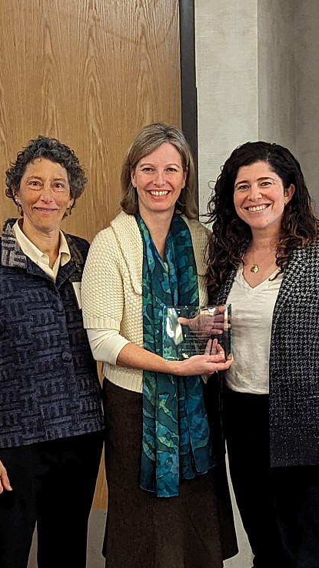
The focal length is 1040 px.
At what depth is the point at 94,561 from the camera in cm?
362

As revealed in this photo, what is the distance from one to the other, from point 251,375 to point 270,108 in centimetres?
128

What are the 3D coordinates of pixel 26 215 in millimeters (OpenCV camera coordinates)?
(-325, -166, 2555)

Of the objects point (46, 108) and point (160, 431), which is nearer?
point (160, 431)

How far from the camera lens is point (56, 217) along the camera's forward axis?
2536 mm

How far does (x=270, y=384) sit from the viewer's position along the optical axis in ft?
7.86

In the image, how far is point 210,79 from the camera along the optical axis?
10.8ft

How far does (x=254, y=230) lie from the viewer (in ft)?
8.22

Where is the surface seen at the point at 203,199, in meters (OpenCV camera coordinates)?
(0.14, -0.27, 3.36)

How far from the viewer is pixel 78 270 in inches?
102

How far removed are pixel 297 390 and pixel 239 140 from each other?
117 centimetres

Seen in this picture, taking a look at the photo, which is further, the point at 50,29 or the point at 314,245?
the point at 50,29

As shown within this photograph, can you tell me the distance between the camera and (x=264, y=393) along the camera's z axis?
2437mm

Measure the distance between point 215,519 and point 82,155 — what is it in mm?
1483

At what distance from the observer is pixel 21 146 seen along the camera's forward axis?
141 inches

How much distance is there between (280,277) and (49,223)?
567 millimetres

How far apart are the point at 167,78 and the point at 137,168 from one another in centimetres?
104

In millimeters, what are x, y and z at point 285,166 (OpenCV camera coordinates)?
(298, -276, 2474)

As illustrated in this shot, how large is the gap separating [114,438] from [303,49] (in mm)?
1967

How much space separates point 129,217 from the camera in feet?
8.30

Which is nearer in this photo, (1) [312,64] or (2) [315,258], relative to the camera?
(2) [315,258]
